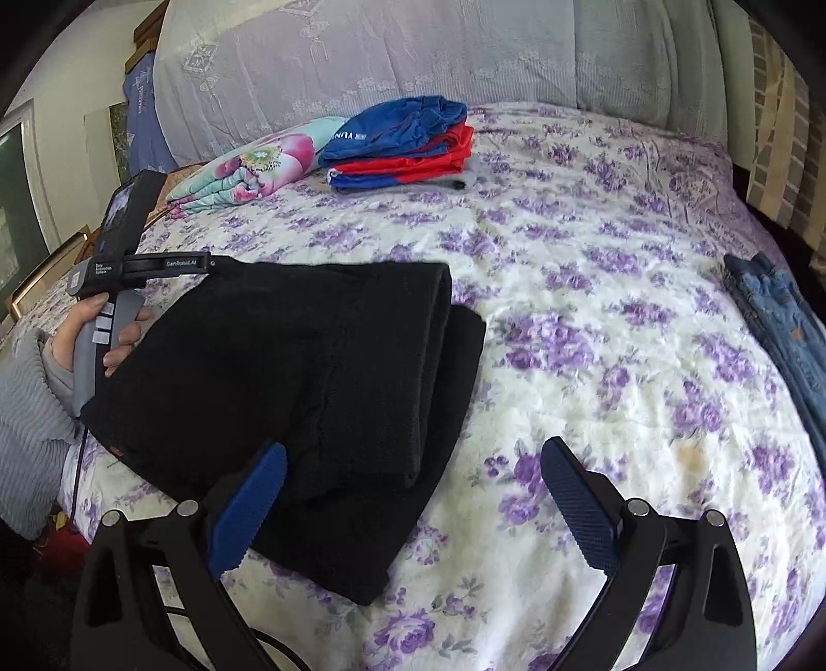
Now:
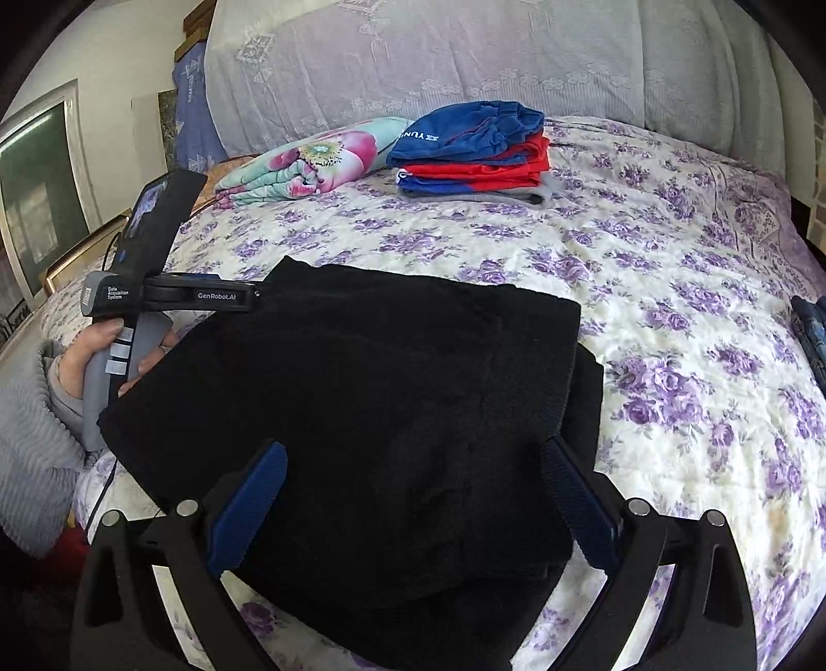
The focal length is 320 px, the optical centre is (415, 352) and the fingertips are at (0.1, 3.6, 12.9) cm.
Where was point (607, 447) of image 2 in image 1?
[486, 389]
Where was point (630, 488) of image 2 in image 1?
[506, 422]
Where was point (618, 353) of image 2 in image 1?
[508, 312]
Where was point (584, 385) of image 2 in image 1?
[467, 338]
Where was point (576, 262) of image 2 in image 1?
[484, 238]
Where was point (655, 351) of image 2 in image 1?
[547, 308]
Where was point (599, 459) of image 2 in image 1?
[477, 399]
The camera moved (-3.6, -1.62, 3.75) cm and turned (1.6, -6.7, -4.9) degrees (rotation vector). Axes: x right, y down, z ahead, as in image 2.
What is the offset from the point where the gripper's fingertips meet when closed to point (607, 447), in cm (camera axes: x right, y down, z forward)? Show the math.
In image 1: (486, 389)
Lens distortion: too large to triangulate
Depth ≈ 12.8 cm
Right of the camera ≈ 9.2 cm
Down from the camera ≈ 4.6 cm
From the fingertips = (right, down, depth) - fingertips = (9.2, 4.6, 12.8) - (0.1, 3.6, 12.9) = (9.1, 1.0, -0.1) cm
Between the fingers? no
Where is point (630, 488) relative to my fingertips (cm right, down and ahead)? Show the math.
In image 1: (506, 422)
Lens distortion: too large to triangulate
Depth ≈ 10.9 cm
Right of the camera ≈ 9.6 cm
Down from the camera ≈ 6.0 cm
From the fingertips = (right, down, depth) - fingertips = (9.6, 6.0, 10.9) - (0.1, 3.6, 12.9) = (9.5, 2.4, -2.0) cm
Between the fingers? no
